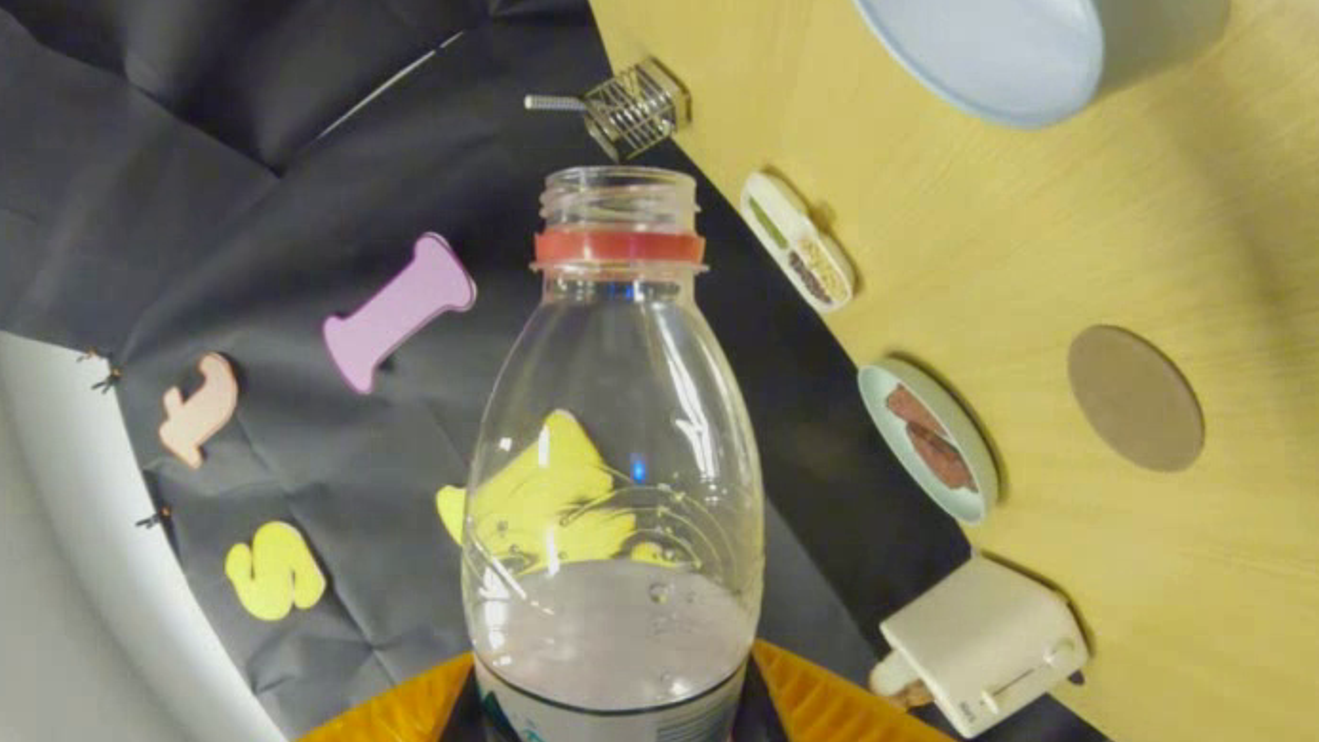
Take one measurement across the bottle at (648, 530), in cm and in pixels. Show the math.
Actual size ≈ 5.3 cm
Opposite edges: (465, 530), (762, 530)
Size in pixels = 762 - 465 = 297 px
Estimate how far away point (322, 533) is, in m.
1.037
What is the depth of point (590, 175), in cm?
9.8
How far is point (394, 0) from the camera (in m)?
0.791
